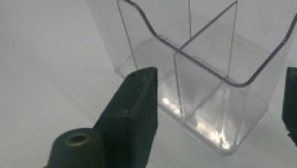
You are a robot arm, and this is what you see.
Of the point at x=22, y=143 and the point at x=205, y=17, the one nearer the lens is the point at x=205, y=17.
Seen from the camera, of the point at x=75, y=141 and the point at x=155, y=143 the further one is the point at x=155, y=143.
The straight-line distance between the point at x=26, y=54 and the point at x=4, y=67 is 0.8 inches.
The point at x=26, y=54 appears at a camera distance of 11.2 inches.
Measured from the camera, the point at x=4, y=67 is 11.0 inches away.
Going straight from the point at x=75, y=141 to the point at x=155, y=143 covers 5.7 inches.
